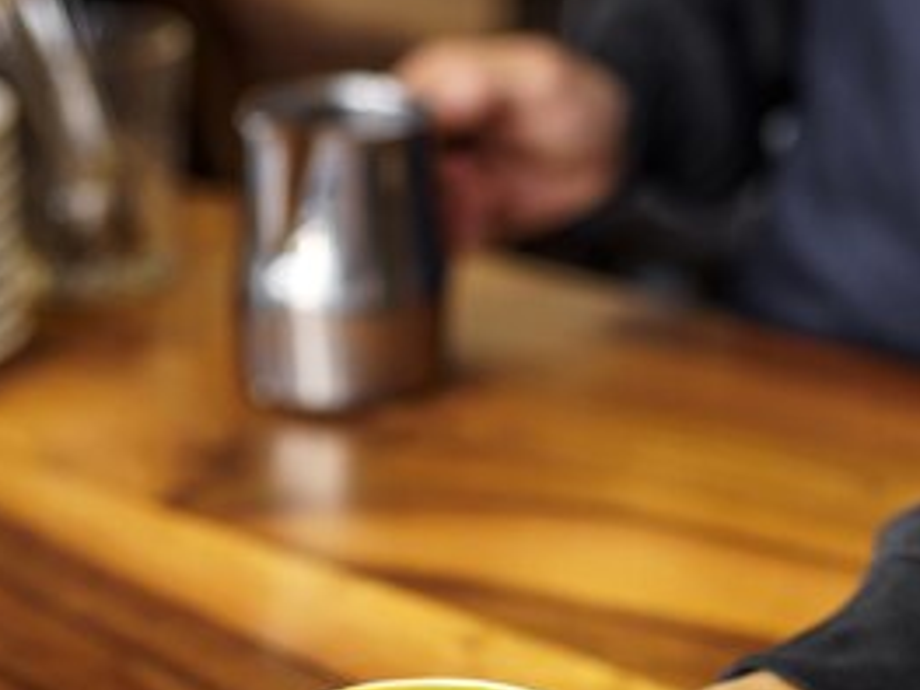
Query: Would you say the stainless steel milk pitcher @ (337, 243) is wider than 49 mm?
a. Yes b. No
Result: a
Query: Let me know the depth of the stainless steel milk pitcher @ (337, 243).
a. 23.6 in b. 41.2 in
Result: b
